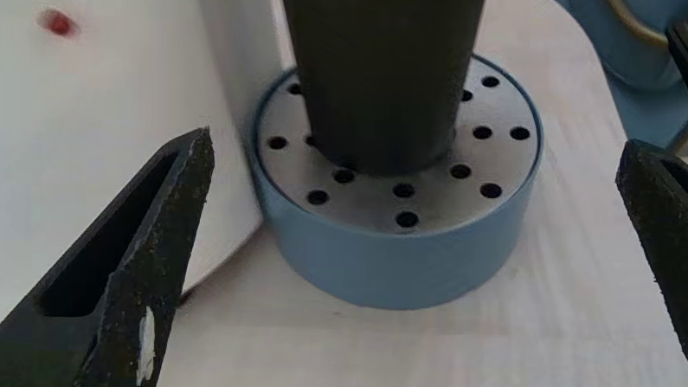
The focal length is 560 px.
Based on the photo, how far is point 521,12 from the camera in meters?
0.37

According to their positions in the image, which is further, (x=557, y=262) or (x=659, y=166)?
(x=557, y=262)

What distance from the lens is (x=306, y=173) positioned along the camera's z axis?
0.22 meters

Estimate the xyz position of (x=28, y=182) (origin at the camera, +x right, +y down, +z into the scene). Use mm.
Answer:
(-91, -3, 167)

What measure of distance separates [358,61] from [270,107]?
0.247 ft

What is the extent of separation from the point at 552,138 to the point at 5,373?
0.28 m

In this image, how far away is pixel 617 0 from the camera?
28.85 inches

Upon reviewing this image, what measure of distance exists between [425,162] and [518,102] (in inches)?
2.25

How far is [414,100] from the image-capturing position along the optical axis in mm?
197

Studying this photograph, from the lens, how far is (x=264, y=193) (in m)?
0.23

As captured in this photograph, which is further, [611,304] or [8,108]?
[611,304]

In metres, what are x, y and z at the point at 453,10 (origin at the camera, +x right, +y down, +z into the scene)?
(0.034, -0.057, 0.174)

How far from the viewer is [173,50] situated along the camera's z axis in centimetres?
17.3

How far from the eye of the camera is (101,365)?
0.246 ft

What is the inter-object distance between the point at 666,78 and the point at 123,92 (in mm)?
765

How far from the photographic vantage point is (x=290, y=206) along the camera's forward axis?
215 millimetres

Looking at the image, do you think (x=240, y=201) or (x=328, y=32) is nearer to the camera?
(x=328, y=32)

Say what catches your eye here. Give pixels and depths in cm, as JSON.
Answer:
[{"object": "black tapered cup", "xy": [376, 8], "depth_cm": 16.7}, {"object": "round perforated drip tray", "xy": [408, 259], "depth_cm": 21.3}]
